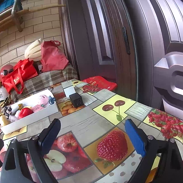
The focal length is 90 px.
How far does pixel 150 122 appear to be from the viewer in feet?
0.580

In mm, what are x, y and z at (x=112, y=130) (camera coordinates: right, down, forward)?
(53, 98, 200)

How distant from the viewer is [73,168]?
0.120m

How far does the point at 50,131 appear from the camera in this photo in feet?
0.253

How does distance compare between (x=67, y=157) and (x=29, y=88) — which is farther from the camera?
(x=29, y=88)

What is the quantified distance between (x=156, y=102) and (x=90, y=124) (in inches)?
17.69

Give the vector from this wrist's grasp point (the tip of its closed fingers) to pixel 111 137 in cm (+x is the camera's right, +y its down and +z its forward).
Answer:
(4.5, 6.5, 5.3)

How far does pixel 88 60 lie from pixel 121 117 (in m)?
0.770

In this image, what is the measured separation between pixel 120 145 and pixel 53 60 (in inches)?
31.43

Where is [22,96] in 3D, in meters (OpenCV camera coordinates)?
(-0.670, 0.041, 0.651)

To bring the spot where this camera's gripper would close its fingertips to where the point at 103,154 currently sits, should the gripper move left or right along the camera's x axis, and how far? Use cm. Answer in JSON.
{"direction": "right", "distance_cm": 2.1}

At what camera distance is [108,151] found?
5.74 inches

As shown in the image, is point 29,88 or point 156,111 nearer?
point 156,111

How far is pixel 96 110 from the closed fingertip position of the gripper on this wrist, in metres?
0.173

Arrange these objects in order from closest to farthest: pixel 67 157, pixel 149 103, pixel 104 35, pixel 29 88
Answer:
pixel 67 157 → pixel 149 103 → pixel 104 35 → pixel 29 88

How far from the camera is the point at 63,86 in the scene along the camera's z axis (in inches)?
16.87

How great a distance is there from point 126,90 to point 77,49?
0.632 meters

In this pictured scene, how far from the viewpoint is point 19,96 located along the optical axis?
629 mm

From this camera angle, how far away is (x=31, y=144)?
0.053 meters

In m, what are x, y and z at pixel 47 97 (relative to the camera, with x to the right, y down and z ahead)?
(-0.225, 0.031, 0.403)

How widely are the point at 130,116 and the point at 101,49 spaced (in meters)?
0.676

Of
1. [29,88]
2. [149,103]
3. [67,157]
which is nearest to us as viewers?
[67,157]

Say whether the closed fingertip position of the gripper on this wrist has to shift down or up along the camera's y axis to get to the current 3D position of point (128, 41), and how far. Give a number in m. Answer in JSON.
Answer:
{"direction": "up", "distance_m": 0.281}

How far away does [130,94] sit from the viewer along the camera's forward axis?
43.9 cm

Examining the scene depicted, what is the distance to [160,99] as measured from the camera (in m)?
0.398

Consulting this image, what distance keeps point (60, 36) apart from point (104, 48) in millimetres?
728

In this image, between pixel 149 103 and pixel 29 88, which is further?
pixel 29 88
